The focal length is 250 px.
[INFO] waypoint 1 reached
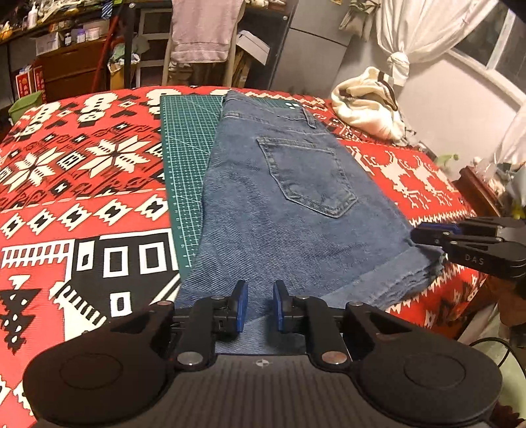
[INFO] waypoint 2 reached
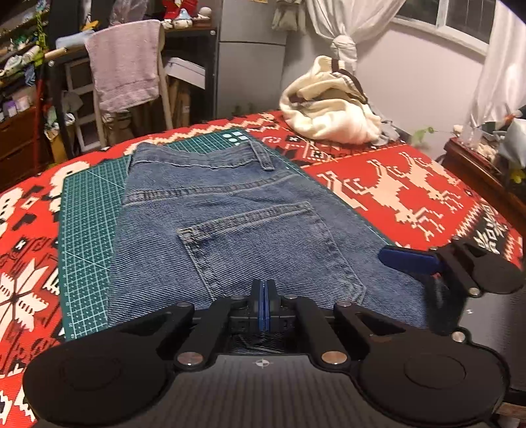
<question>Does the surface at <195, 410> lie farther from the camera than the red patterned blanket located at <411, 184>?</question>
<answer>no</answer>
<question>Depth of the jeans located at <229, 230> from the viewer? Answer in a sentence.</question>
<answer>From where the picture was taken, the jeans located at <229, 230> are about 0.186 meters away.</answer>
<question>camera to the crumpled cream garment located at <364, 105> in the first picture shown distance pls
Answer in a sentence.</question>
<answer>The image puts the crumpled cream garment located at <364, 105> in the first picture shown at a depth of 0.469 meters.</answer>
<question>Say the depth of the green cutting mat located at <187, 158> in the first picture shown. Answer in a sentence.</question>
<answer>The camera is separated from the green cutting mat located at <187, 158> in the first picture shown by 0.279 meters.</answer>
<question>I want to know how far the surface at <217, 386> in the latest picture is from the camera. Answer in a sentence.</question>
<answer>Judging by eye, the surface at <217, 386> in the latest picture is 0.049 meters from the camera.</answer>
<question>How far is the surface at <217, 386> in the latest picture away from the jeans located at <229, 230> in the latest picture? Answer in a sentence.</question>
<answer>The direct distance between the surface at <217, 386> in the latest picture and the jeans located at <229, 230> in the latest picture works out to 0.143 meters.</answer>
